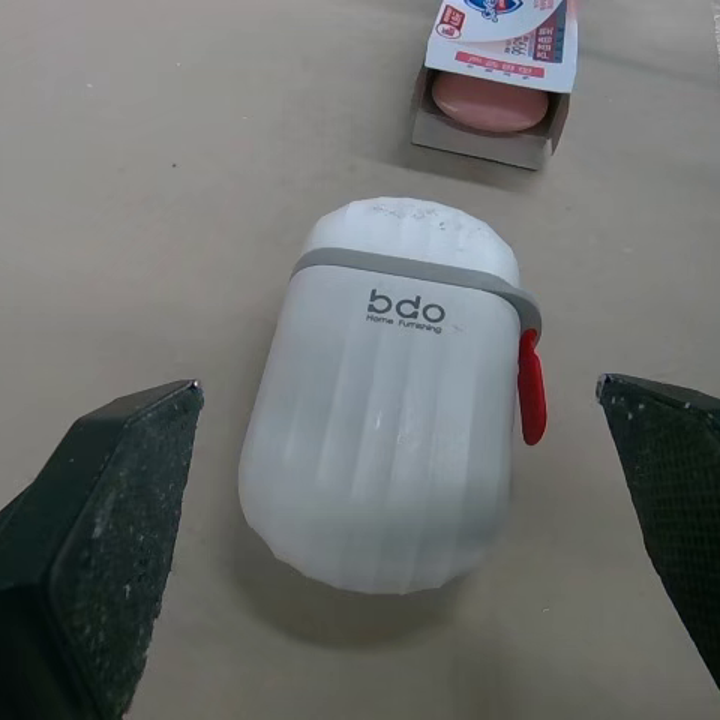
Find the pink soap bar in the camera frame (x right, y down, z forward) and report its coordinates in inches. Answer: (1.8, -3.9, 9.0)
